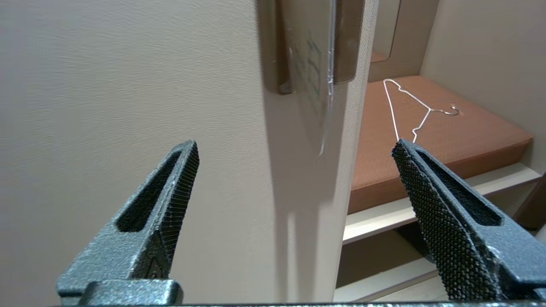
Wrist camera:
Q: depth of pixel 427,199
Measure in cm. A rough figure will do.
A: 10 centimetres
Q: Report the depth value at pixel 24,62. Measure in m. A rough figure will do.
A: 0.17 metres
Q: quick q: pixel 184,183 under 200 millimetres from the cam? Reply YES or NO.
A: YES
